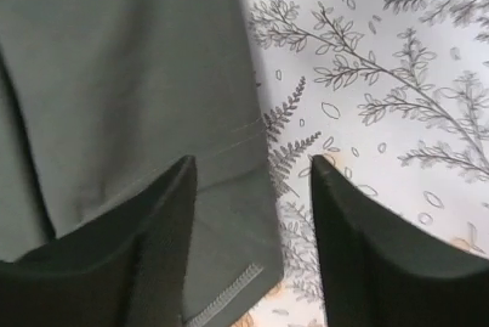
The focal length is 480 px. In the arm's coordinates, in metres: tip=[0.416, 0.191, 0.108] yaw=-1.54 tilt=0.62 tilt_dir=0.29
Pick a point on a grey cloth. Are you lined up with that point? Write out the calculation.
Grey cloth: pixel (57, 40)
Spot straight below the gripper: (285, 96)
Offset right in the image ≈ -0.117 m
Offset up in the image ≈ 0.025 m
Image right, in the arm's axes = (cos(yaw), sin(yaw)) = (cos(-1.54), sin(-1.54)) = (0.031, -1.000)
Image up, in the arm's axes = (-sin(yaw), cos(yaw)) = (1.000, 0.031)
Move = offset right × image right + offset up × image up = -0.117 × (0.031, -1.000) + 0.025 × (1.000, 0.031) = (0.021, 0.118) m
Goal = tip + move = (0.416, 0.191) + (0.021, 0.118) = (0.437, 0.309) m
Length of the move = √(0.021² + 0.118²) = 0.120 m
Lined up (within 0.02 m)? 0.120 ≥ 0.02, so no
